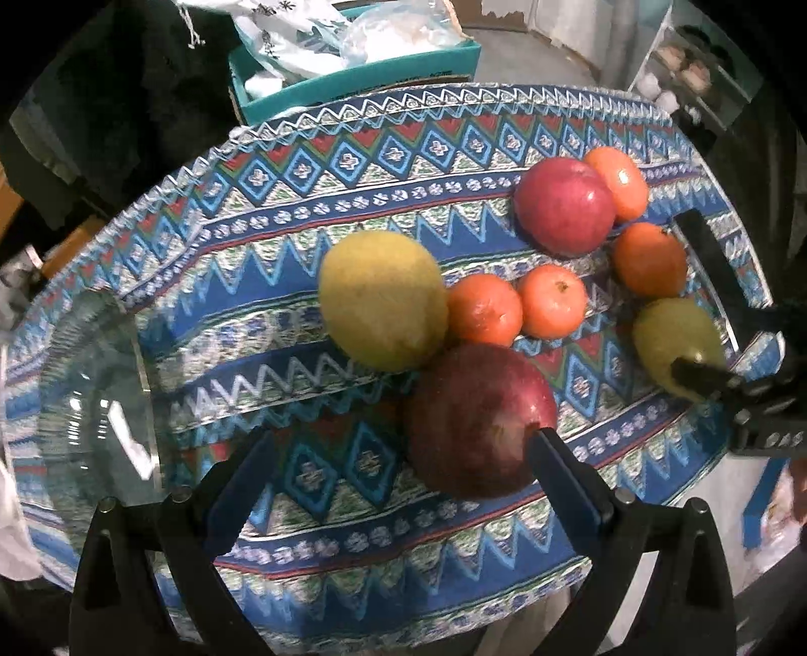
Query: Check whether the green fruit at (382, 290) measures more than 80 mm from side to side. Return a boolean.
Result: false
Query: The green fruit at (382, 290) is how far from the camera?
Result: Approximately 127 mm.
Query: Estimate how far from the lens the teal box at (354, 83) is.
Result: That's 291 mm.
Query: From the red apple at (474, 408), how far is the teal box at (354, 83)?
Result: I'd say 408 mm.
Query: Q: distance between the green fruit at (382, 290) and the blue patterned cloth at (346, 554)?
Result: I'd say 138 mm.
